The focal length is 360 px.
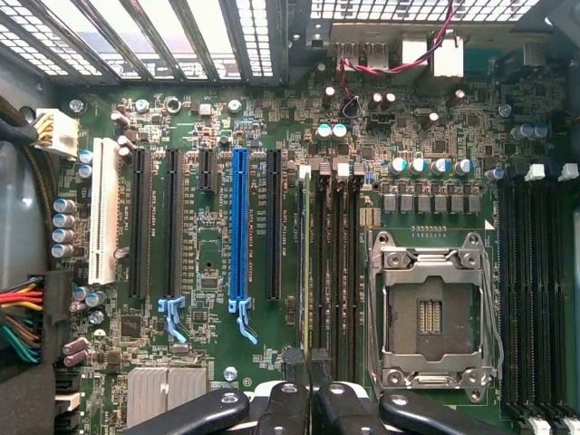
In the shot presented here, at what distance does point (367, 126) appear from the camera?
0.223 m

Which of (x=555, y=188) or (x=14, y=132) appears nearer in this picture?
(x=14, y=132)

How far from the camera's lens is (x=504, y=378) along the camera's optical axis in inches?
8.42

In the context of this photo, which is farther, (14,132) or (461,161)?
(461,161)

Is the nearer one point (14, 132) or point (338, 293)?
point (14, 132)

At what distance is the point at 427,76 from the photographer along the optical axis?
0.669ft

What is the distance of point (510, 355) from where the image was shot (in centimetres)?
21.4

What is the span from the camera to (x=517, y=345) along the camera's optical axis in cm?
21.5

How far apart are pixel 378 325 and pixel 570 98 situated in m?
0.189

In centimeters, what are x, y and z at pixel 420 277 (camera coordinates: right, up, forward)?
(7.8, -3.3, 21.2)

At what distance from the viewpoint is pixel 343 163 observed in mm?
219

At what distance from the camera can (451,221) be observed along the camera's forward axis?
221 mm

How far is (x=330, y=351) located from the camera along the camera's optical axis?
0.215m

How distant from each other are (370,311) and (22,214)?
8.31 inches

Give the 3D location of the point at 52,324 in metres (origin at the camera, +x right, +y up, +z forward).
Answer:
(-0.133, -0.058, 0.198)

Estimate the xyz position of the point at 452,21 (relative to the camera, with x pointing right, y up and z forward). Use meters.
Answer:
(0.087, 0.107, 0.189)

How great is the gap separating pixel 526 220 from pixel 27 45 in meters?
0.297

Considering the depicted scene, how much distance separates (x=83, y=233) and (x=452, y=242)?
22.9 cm

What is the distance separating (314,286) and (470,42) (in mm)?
170

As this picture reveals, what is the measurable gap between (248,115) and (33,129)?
11.7 centimetres

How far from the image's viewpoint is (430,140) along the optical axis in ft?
0.734
